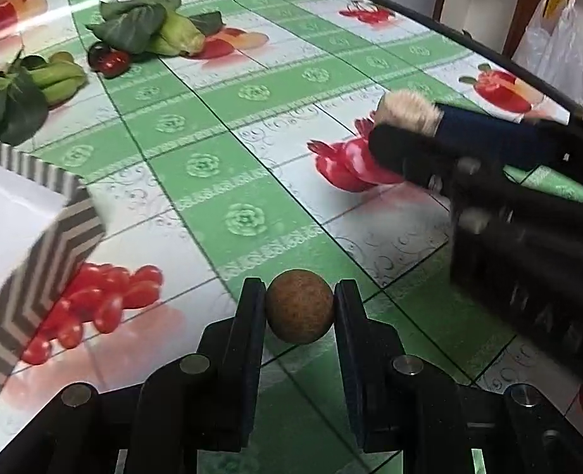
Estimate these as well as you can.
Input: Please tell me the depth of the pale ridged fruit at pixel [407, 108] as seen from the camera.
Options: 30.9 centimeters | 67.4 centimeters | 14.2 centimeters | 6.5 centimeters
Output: 14.2 centimeters
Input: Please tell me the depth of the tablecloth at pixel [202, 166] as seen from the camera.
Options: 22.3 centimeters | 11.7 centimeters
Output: 22.3 centimeters
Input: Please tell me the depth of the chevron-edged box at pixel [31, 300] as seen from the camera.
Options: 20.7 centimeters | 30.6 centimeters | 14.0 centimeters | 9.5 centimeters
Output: 14.0 centimeters
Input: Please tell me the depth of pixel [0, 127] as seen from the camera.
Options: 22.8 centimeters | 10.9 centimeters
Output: 22.8 centimeters
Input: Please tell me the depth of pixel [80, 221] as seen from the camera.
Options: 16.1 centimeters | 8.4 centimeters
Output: 16.1 centimeters
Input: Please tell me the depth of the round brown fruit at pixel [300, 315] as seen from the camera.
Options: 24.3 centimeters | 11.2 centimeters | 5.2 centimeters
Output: 11.2 centimeters
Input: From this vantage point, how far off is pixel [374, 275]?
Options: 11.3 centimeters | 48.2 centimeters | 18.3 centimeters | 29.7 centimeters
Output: 18.3 centimeters
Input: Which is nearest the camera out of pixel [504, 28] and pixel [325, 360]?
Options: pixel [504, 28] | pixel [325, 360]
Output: pixel [325, 360]
